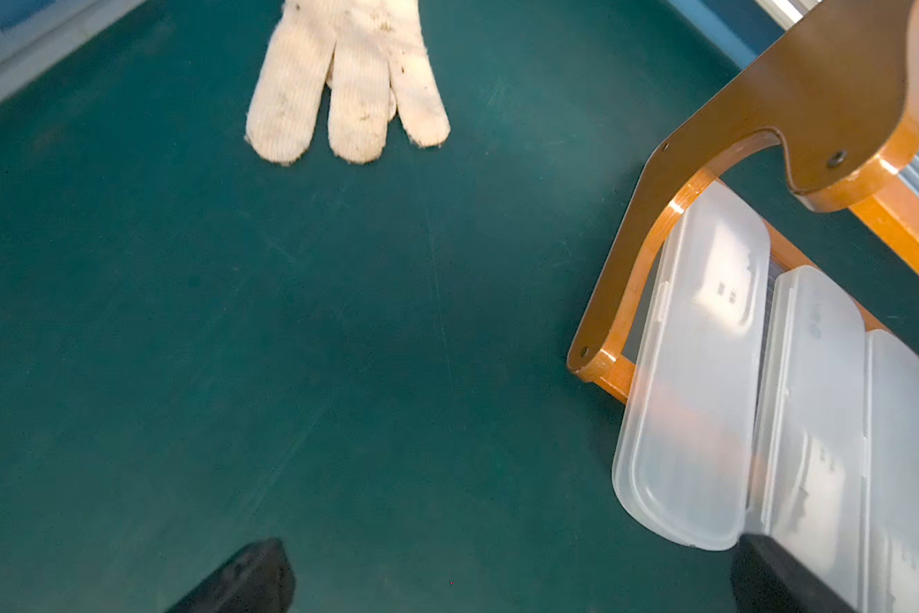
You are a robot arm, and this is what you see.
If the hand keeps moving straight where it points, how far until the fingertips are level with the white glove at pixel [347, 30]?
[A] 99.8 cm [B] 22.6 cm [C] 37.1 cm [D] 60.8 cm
B
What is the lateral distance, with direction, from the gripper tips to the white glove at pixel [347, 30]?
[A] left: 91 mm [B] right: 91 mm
A
